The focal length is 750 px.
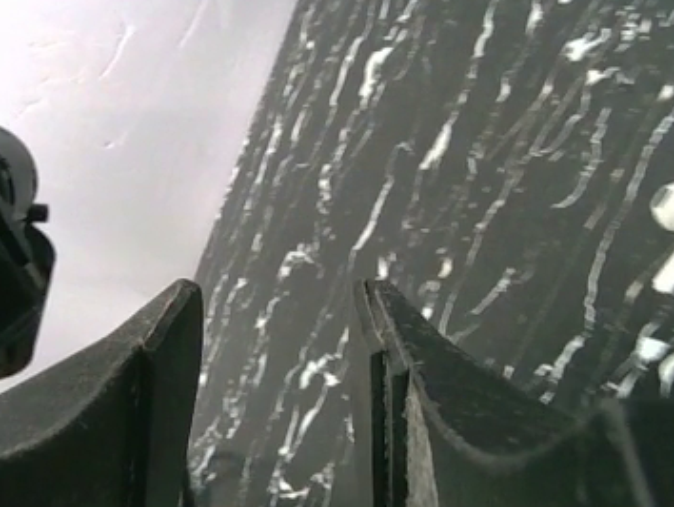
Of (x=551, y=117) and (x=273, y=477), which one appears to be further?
(x=273, y=477)

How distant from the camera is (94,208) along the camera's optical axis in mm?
776

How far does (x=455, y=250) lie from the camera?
33.6 cm

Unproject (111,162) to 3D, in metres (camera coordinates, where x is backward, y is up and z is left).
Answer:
(-0.758, 0.093, 0.232)

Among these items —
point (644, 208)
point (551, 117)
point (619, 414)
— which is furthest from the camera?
point (551, 117)

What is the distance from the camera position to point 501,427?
7.4cm

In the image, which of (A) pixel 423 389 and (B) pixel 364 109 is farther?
(B) pixel 364 109

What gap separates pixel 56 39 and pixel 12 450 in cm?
71.0

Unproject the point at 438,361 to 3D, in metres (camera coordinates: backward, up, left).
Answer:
(-0.099, -0.014, -0.013)

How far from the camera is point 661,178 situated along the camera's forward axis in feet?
0.775

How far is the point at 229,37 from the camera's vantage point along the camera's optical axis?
726 mm

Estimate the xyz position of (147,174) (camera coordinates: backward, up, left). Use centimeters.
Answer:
(-77.2, 8.3, 19.8)

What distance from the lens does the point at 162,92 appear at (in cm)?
73.7

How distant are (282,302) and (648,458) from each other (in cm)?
49.0

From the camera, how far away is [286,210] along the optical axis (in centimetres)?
57.1

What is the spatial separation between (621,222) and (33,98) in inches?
24.47

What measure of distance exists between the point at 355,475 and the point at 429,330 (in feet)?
0.902

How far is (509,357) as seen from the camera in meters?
0.284

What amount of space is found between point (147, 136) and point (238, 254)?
0.186 metres

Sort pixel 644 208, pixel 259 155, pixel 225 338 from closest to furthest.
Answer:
1. pixel 644 208
2. pixel 225 338
3. pixel 259 155

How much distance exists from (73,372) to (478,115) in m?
0.281

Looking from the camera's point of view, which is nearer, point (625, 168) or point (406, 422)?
point (406, 422)

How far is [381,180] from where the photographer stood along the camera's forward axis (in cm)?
42.7
